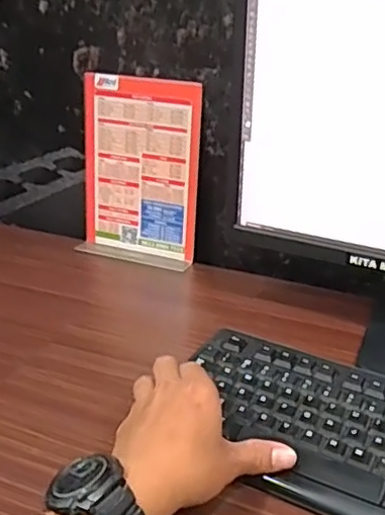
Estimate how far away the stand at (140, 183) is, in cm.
74.4
